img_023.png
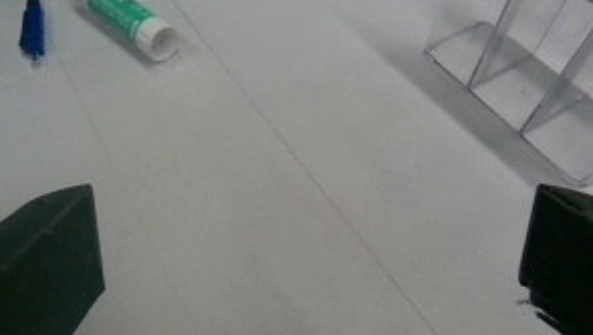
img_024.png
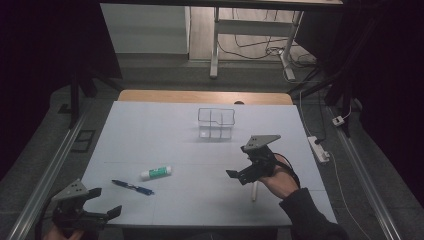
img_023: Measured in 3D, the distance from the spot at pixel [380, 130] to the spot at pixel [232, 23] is 5.3 inches.
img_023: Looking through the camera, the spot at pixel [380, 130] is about 10.3 inches away.
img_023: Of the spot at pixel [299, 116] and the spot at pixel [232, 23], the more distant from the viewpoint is the spot at pixel [232, 23].
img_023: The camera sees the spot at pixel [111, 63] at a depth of 11.4 inches.
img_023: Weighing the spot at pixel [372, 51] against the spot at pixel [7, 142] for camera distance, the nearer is the spot at pixel [7, 142].
